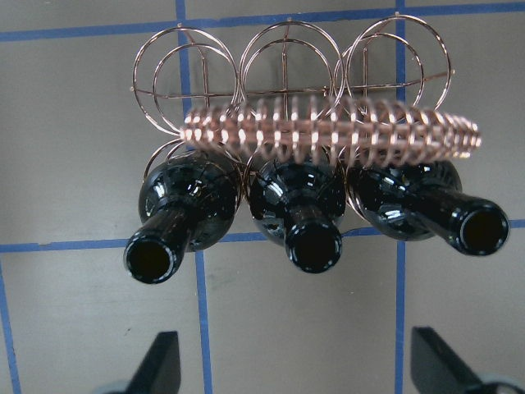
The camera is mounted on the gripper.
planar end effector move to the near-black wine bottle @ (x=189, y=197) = 62 mm left and 47 mm up
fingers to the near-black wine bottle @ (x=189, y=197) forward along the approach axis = 97 mm
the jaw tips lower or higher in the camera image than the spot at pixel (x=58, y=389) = higher
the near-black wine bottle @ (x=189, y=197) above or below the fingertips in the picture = above
